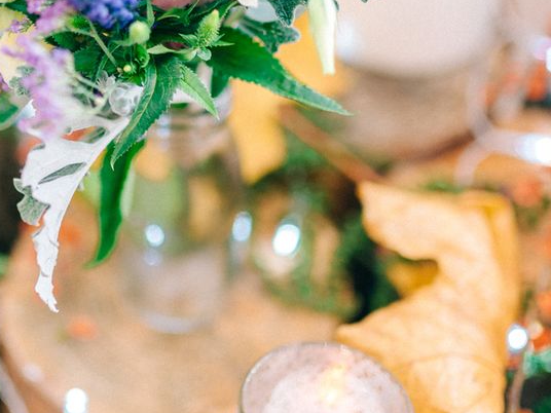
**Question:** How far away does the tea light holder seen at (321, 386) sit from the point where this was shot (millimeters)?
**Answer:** ~419 mm.

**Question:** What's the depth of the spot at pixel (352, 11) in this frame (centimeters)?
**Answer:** ~64.2 cm.

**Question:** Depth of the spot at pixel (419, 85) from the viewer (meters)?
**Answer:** ~0.661 m.

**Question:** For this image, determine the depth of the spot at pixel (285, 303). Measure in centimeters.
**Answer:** ~55.4 cm.

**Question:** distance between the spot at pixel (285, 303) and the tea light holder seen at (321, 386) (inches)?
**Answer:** ~5.3 in.

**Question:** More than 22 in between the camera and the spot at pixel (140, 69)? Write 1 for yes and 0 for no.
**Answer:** 0

